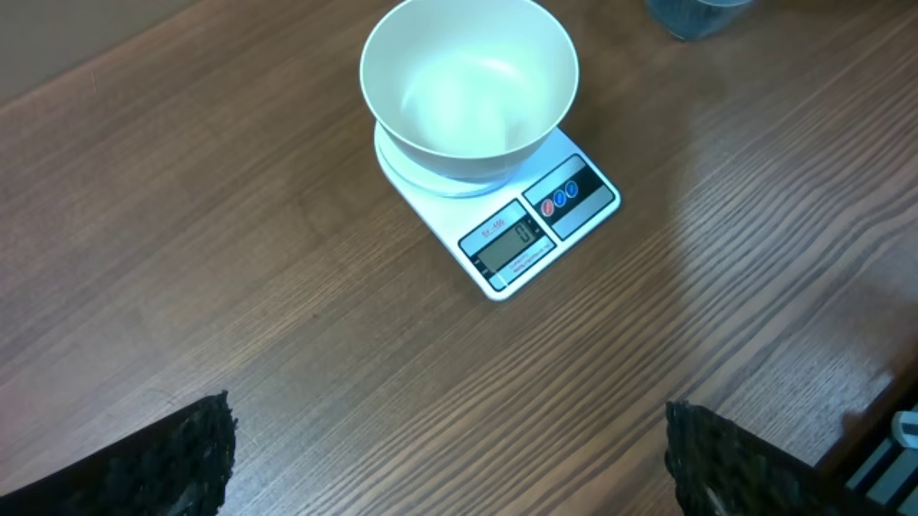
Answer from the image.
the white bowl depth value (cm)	42
